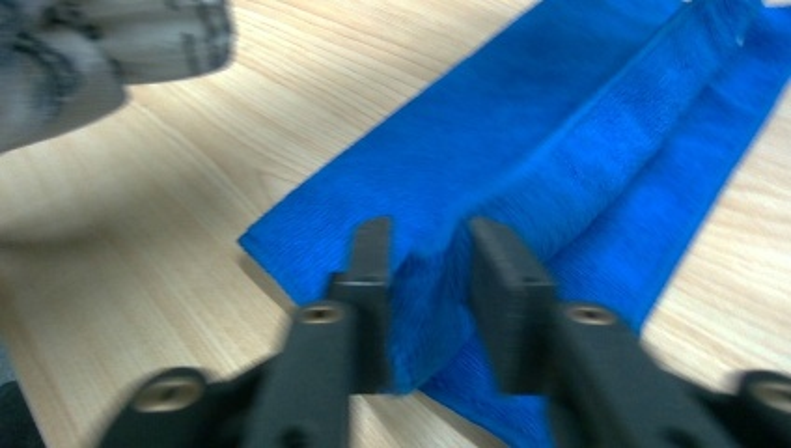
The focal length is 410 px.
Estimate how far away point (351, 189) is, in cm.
18.2
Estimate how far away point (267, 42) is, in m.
0.290
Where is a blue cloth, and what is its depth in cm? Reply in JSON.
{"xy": [575, 137], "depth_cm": 16.9}
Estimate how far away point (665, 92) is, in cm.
18.6
